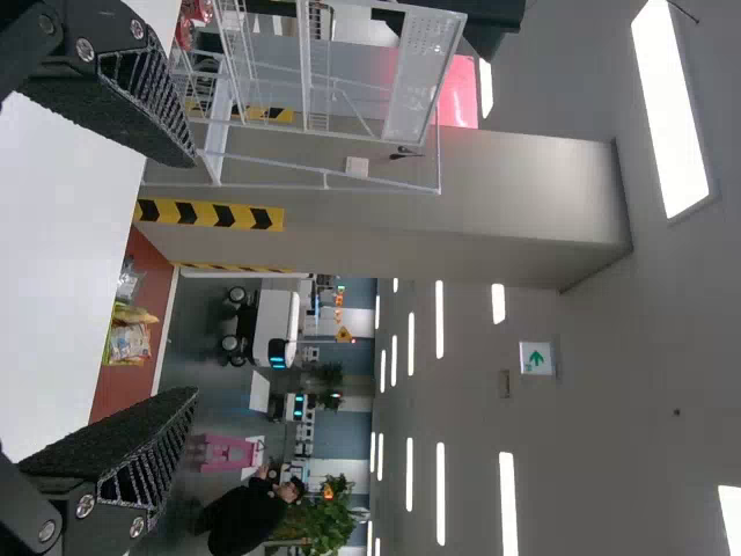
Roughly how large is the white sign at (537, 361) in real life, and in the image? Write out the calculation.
Real size ≈ 22.7 cm
Endpoints: (537, 342), (537, 374)
Apparent size = 374 - 342 = 32 px
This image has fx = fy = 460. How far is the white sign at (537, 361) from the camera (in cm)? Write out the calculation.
Distance from the camera = focal length · real size / apparent size = 460 · 22.7 / 32 = 326.3 cm
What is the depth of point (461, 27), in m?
1.48
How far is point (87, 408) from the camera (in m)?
0.53
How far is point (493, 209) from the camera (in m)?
2.48
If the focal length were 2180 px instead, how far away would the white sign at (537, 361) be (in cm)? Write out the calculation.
Distance from the camera = focal length · real size / apparent size = 2180 · 22.7 / 32 = 1546.4 cm
